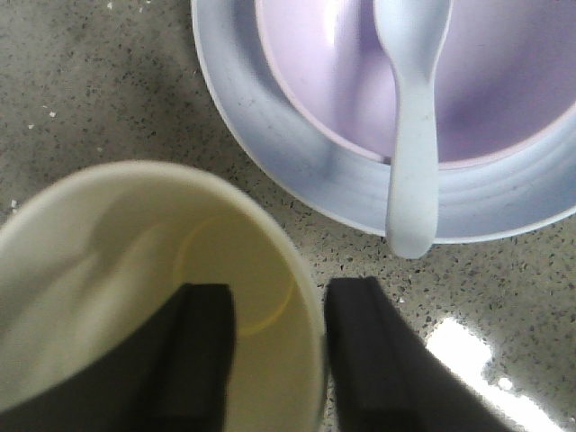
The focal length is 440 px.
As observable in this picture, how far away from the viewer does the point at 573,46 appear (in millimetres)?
167

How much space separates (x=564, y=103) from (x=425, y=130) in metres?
0.050

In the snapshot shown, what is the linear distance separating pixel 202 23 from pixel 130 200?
0.380ft

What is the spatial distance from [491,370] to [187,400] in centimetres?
20.7

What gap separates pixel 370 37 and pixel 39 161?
19.2cm

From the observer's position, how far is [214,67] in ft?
0.693

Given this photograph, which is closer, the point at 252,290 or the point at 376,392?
the point at 376,392

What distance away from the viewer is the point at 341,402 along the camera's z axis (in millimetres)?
84

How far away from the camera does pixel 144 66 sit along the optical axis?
0.811 feet

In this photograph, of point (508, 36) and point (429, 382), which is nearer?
point (429, 382)

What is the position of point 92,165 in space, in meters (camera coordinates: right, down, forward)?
(-0.103, -0.020, 0.250)

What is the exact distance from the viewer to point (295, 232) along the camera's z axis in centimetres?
23.7

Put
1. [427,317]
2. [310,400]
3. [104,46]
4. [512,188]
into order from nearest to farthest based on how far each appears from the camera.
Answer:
[310,400] → [512,188] → [427,317] → [104,46]

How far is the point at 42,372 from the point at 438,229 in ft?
0.527

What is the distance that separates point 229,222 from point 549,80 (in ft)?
0.447

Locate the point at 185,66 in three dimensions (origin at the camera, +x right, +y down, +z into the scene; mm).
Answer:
(-50, -73, 245)

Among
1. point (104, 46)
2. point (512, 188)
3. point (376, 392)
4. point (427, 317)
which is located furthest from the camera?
point (104, 46)

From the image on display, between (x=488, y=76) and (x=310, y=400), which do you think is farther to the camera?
(x=488, y=76)

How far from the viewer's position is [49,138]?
25.3cm

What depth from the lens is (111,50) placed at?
0.250m

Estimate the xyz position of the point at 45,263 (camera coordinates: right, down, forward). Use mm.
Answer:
(-60, 16, 116)

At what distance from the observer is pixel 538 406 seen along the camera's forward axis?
223 mm

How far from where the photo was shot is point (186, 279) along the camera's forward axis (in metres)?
0.179
